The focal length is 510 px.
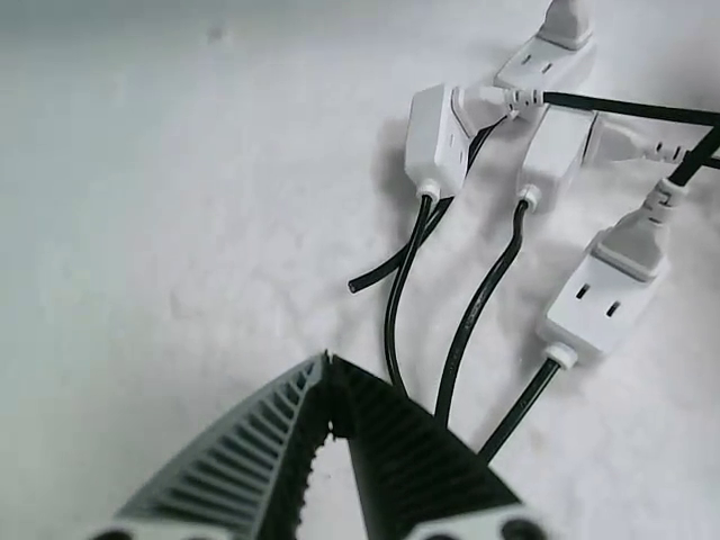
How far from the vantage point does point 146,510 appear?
3.13 inches

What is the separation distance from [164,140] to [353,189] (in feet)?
0.36

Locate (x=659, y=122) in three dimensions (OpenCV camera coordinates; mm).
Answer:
(131, -59, 216)

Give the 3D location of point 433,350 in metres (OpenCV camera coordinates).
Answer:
(0.033, 0.033, 0.197)

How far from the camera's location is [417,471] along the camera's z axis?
0.09m

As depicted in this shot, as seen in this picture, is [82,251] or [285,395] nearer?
[285,395]

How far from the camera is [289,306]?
0.21m

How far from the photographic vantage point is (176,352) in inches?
8.51

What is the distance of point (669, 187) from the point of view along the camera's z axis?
15.6 centimetres

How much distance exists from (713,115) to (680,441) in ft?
0.43

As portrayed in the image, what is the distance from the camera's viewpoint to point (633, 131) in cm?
21.4

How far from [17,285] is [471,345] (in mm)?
213

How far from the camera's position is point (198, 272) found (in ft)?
0.76

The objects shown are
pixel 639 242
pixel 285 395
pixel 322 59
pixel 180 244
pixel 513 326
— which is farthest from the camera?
pixel 322 59

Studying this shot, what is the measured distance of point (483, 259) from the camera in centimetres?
20.9

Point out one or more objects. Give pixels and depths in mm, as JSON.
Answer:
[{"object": "open-faced socket", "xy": [601, 299], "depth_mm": 177}]

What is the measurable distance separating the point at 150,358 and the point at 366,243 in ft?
0.34

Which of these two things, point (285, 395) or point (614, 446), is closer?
point (285, 395)
